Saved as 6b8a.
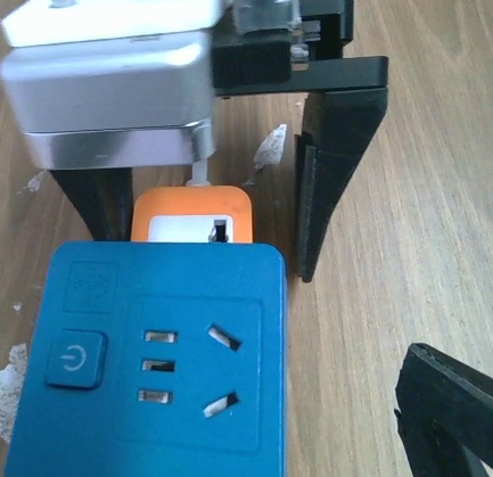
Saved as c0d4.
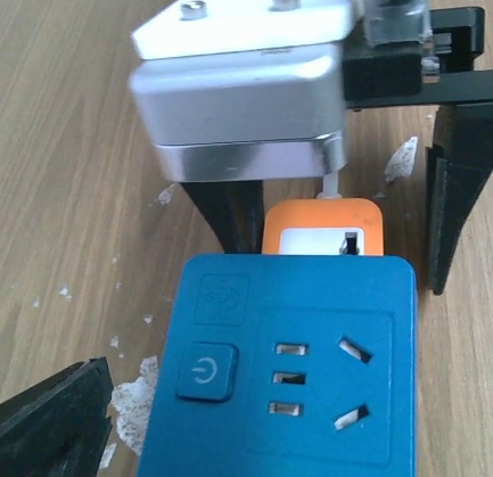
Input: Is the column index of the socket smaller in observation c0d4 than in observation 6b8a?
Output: no
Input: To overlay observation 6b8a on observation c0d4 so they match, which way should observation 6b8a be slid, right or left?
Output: right
